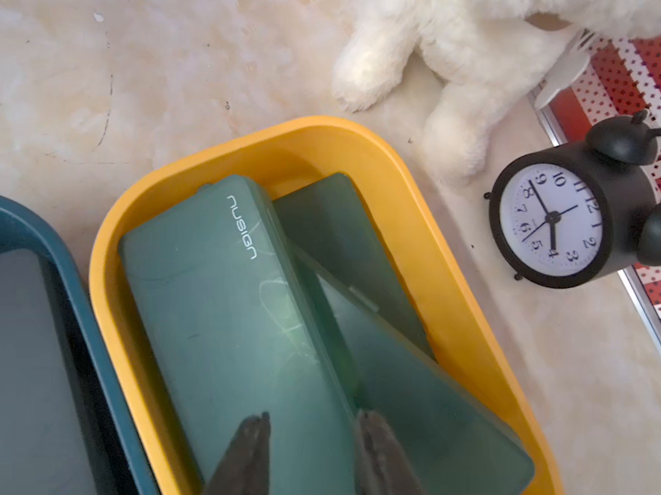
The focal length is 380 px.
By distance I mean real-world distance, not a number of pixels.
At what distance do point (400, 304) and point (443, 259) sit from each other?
0.038 meters

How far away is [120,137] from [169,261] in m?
0.120

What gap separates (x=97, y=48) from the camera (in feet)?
0.775

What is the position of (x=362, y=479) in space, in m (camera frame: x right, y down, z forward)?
(0.007, 0.046, 0.084)

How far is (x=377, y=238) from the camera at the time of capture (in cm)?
23.3

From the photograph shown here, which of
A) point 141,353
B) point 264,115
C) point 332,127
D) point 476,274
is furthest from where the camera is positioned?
point 476,274

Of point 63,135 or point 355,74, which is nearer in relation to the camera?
point 63,135

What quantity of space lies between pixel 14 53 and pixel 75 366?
0.639 feet

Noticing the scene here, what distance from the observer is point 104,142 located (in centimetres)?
22.7

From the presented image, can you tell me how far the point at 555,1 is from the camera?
157mm

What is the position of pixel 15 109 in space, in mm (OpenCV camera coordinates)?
(-191, -78, 214)

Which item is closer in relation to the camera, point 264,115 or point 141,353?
point 141,353

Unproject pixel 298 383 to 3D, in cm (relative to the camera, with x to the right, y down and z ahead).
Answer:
(-1.3, 5.2, 15.8)

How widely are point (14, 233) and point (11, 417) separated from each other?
0.073 m

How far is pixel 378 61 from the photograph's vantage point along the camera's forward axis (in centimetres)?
25.9

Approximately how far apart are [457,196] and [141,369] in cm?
24.5

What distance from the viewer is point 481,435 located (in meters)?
0.189

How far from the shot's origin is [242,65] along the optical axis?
266 mm

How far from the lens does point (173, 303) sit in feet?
0.514

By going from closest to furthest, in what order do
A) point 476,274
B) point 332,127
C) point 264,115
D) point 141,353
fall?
point 141,353 → point 332,127 → point 264,115 → point 476,274

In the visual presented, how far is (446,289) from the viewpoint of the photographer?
215 millimetres

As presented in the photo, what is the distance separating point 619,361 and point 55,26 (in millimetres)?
468

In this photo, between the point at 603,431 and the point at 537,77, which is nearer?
the point at 537,77
